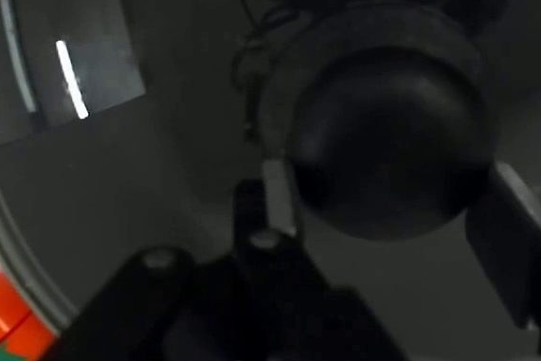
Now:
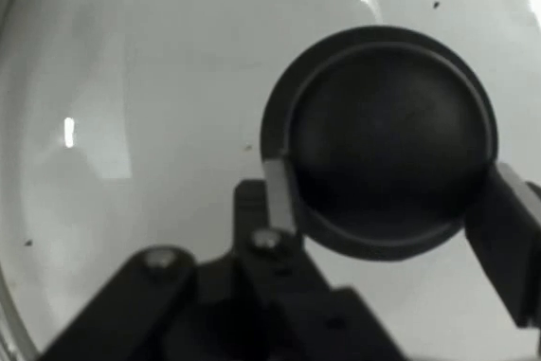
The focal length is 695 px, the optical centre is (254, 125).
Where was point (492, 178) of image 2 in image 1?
on the gripper
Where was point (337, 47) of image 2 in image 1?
moved
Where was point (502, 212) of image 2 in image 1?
on the gripper
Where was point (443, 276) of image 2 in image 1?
out of view
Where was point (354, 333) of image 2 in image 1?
on the gripper
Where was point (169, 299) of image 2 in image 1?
on the gripper
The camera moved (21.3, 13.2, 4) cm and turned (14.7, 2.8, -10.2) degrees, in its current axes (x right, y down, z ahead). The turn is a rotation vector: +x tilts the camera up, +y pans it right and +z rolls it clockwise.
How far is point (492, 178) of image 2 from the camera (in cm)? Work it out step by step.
Same point in image 1: it moves with the camera, so can't triangulate
Estimated depth ≈ 15.7 cm
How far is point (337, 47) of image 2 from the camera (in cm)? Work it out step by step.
Same point in image 1: it moved, so can't triangulate
Estimated depth ≈ 16.0 cm
